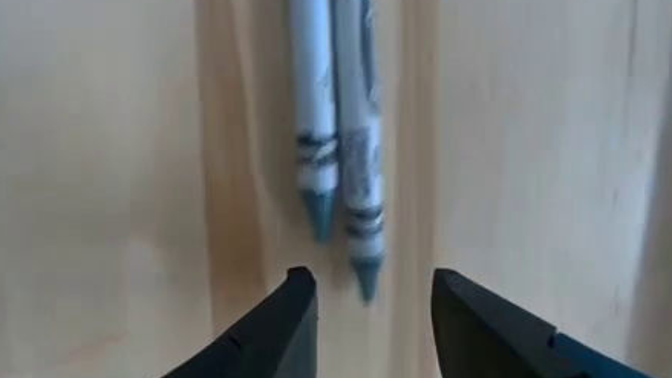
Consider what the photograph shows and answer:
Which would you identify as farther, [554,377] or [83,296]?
[83,296]

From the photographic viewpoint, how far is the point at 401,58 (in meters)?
0.11

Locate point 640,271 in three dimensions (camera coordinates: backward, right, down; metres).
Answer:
(-0.136, 0.084, 0.023)

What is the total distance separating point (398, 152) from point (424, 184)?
1.0cm

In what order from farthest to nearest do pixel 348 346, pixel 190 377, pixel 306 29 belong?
pixel 348 346 > pixel 306 29 > pixel 190 377

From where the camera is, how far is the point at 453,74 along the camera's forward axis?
11.5 centimetres

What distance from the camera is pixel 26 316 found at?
0.11 meters

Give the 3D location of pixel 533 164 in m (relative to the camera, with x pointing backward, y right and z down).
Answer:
(-0.123, 0.049, -0.006)

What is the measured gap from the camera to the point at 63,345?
10.9 centimetres

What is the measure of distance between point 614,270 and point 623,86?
49mm

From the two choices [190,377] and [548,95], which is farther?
[548,95]

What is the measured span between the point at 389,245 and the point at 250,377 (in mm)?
64

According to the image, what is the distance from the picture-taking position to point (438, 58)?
0.371 feet

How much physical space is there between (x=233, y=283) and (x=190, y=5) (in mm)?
60

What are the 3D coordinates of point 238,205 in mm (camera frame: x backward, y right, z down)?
(-111, -22, 4)

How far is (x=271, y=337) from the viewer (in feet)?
0.24

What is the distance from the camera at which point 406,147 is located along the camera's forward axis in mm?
116

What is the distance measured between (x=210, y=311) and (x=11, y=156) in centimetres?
5.2

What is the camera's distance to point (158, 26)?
0.10m

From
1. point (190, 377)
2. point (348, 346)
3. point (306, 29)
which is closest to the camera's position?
point (190, 377)

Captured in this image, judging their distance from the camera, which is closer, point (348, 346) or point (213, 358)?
point (213, 358)

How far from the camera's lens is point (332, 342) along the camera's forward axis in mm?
122

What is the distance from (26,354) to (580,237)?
13.7 cm
